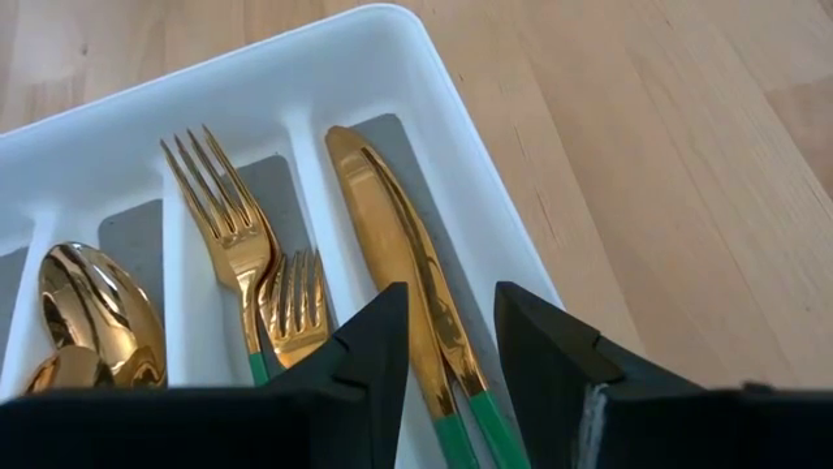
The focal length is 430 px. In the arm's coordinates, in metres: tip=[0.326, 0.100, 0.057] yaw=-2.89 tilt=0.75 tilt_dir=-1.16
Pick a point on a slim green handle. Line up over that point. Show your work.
Slim green handle: at (255, 358)
Spot straight below the gripper: (465, 337)
Error right in the picture ≈ -0.080 m
Error up in the picture ≈ -0.008 m
Picture right, in the arm's axes = (cos(yaw), sin(yaw)) = (cos(-2.89), sin(-2.89)) = (-0.969, -0.249)
Picture up, in the arm's axes = (-sin(yaw), cos(yaw)) = (0.249, -0.969)
Move = error right * picture right + error up * picture up = -0.080 * (-0.969, -0.249) + (-0.008) * (0.249, -0.969) = (0.076, 0.028) m
New position = tip + move = (0.326, 0.100) + (0.076, 0.028) = (0.402, 0.128) m
Length of the move = sqrt(0.076^2 + 0.028^2) = 0.081 m
Lined up already (within 0.02 m)? 0.081 >= 0.02, so no
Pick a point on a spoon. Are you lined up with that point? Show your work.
Spoon: at (99, 312)
Spot straight below the gripper: (465, 337)
Error right in the picture ≈ -0.130 m
Error up in the picture ≈ 0.007 m
Picture right, in the arm's axes = (cos(yaw), sin(yaw)) = (cos(-2.89), sin(-2.89)) = (-0.969, -0.249)
Picture up, in the arm's axes = (-sin(yaw), cos(yaw)) = (0.249, -0.969)
Move = error right * picture right + error up * picture up = -0.130 * (-0.969, -0.249) + 0.007 * (0.249, -0.969) = (0.128, 0.026) m
New position = tip + move = (0.326, 0.100) + (0.128, 0.026) = (0.454, 0.126) m
Length of the move = sqrt(0.128^2 + 0.026^2) = 0.131 m
Lined up (within 0.02 m)? 0.131 >= 0.02, so no
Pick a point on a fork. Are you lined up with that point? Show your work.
Fork: at (236, 229)
Spot straight below the gripper: (465, 337)
Error right in the picture ≈ -0.092 m
Error up in the picture ≈ 0.042 m
Picture right, in the arm's axes = (cos(yaw), sin(yaw)) = (cos(-2.89), sin(-2.89)) = (-0.969, -0.249)
Picture up, in the arm's axes = (-sin(yaw), cos(yaw)) = (0.249, -0.969)
Move = error right * picture right + error up * picture up = -0.092 * (-0.969, -0.249) + 0.042 * (0.249, -0.969) = (0.100, -0.018) m
New position = tip + move = (0.326, 0.100) + (0.100, -0.018) = (0.426, 0.082) m
Length of the move = sqrt(0.100^2 + (-0.018)^2) = 0.102 m
Lined up (within 0.02 m)? 0.102 >= 0.02, so no
